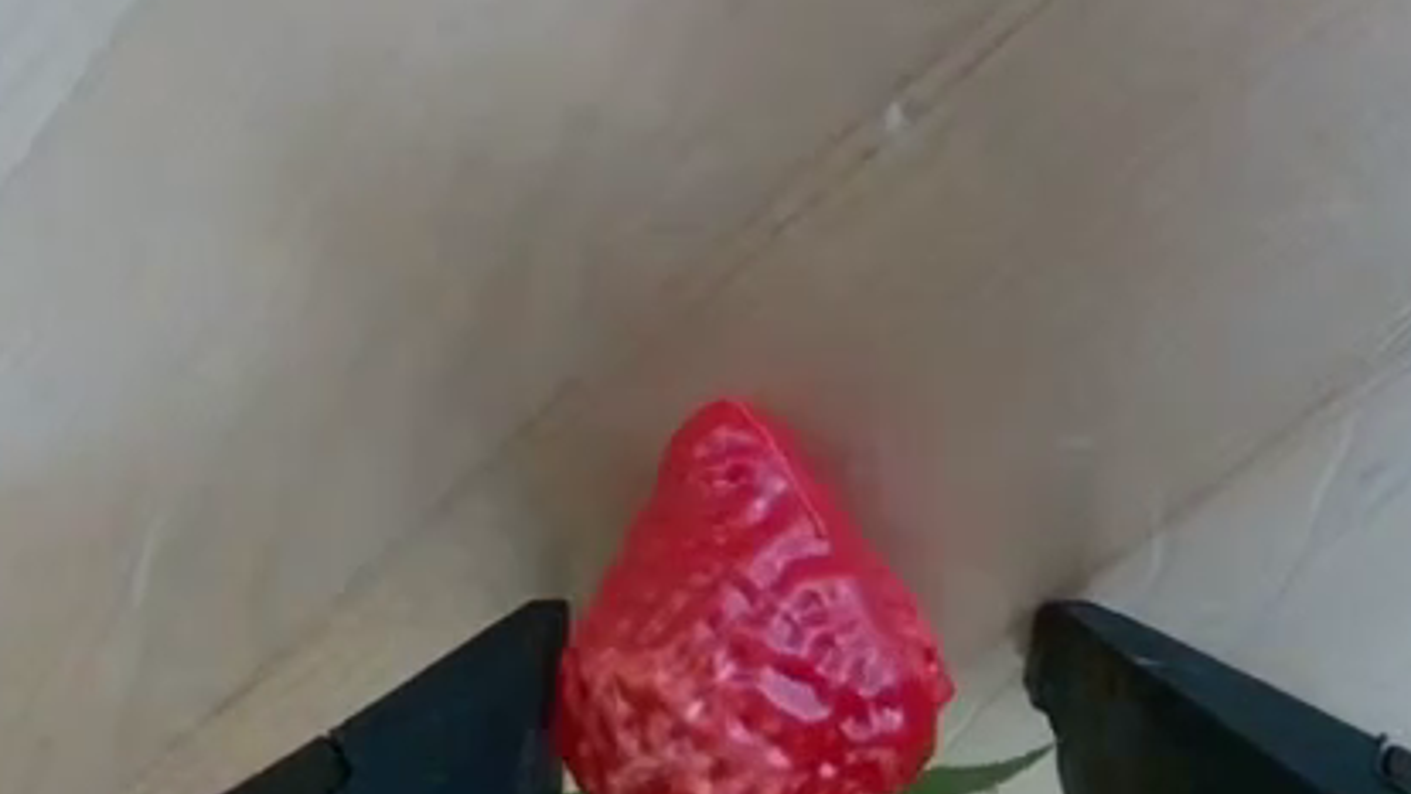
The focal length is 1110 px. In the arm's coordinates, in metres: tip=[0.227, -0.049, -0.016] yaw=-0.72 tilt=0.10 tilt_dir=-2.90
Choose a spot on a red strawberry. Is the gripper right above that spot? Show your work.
Red strawberry: at (751, 642)
Going straight down, the gripper lands at: (783, 647)
Gap right in the image ≈ -0.003 m
Gap up in the image ≈ 0.014 m
Image right, in the arm's axes = (cos(yaw), sin(yaw)) = (cos(-0.72), sin(-0.72)) = (0.752, -0.659)
Image up, in the arm's axes = (-sin(yaw), cos(yaw)) = (0.659, 0.752)
Move = gap right × image right + gap up × image up = -0.003 × (0.752, -0.659) + 0.014 × (0.659, 0.752) = (0.007, 0.013) m
Target = tip + move = (0.227, -0.049) + (0.007, 0.013) = (0.234, -0.036) m
Distance to move = √(0.007² + 0.013²) = 0.015 m
Lined up (within 0.02 m)? 0.015 < 0.02, so yes
